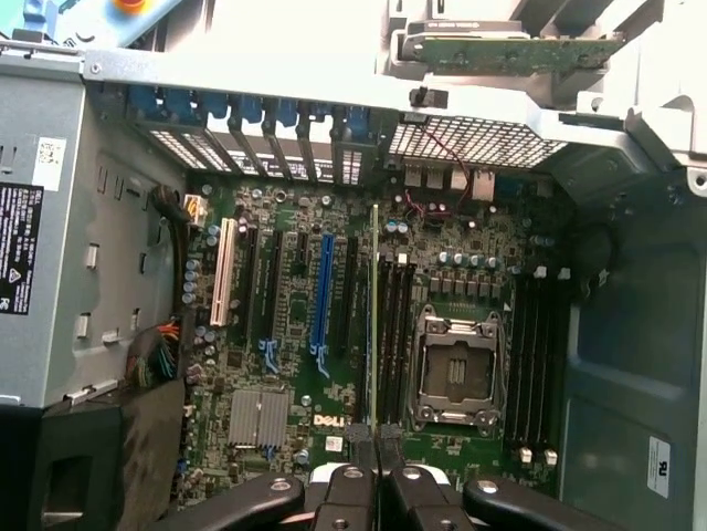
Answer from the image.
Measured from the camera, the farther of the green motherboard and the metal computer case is the green motherboard.
